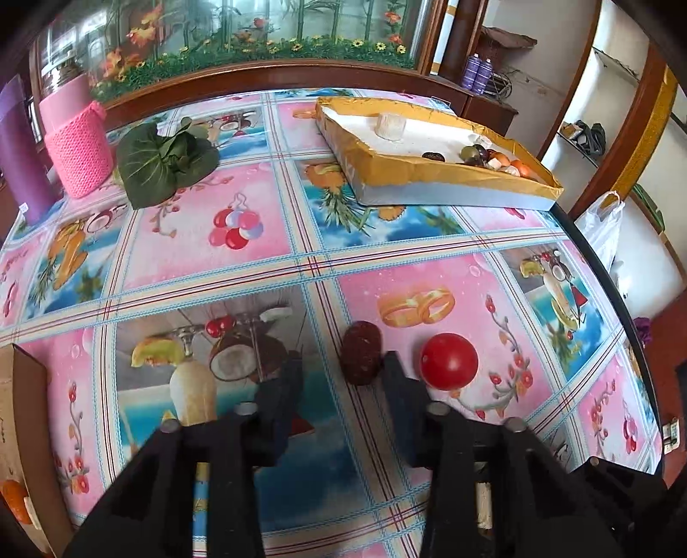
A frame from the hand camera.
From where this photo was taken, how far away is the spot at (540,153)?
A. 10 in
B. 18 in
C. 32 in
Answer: C
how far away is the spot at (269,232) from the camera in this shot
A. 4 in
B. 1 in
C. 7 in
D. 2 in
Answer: C
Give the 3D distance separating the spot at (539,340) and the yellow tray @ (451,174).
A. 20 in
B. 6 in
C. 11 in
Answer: B
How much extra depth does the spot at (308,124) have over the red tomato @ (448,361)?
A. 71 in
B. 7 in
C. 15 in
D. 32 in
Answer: B
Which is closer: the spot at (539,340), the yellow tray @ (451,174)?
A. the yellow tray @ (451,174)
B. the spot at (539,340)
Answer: B
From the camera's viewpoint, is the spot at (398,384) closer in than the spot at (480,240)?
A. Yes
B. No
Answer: A
